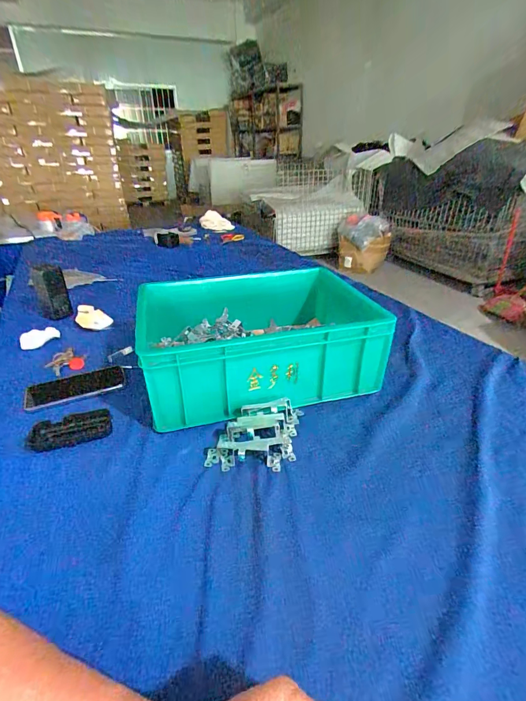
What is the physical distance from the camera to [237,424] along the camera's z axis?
0.533m

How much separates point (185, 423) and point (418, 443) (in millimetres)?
359

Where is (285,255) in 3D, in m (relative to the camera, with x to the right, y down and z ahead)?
(0.098, -0.419, 1.592)

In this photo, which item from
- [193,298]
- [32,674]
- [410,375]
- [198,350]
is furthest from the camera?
[193,298]

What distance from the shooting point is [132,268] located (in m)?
1.607

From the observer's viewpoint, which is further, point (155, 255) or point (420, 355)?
point (155, 255)

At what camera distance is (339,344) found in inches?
22.27

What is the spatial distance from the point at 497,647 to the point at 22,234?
214.5 centimetres

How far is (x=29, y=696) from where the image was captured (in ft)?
0.812

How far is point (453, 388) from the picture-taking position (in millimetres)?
652

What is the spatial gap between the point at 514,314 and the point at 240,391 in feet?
7.848

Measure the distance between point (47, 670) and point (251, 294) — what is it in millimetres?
664

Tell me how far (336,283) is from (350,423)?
0.335m

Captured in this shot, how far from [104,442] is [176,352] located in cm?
19.7

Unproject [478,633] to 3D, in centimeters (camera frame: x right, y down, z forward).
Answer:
(20.2, 26.5, 33.8)

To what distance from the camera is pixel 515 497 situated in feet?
1.540

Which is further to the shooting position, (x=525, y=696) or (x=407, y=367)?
(x=407, y=367)

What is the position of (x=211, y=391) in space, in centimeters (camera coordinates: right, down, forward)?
(-7.8, 6.3, 55.4)

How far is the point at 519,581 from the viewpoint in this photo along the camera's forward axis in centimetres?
37.7

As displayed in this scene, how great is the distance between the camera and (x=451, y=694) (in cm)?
29.8

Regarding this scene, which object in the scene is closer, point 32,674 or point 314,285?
point 32,674

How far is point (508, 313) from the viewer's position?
7.686ft

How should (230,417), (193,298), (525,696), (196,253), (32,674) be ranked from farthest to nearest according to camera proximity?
(196,253) → (193,298) → (230,417) → (525,696) → (32,674)
